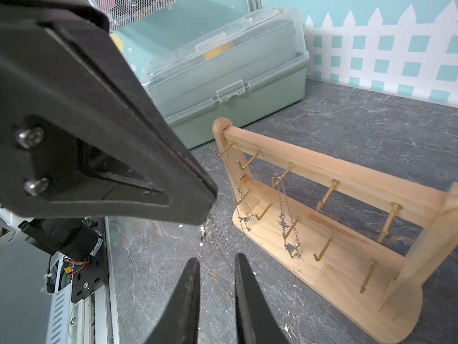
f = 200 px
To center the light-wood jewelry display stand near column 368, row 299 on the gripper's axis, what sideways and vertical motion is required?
Move the gripper 17.9 cm to the right and 15.1 cm down.
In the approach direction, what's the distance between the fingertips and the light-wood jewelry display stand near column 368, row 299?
8.0 cm in the pointing direction.
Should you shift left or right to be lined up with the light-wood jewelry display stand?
Right, that's it.
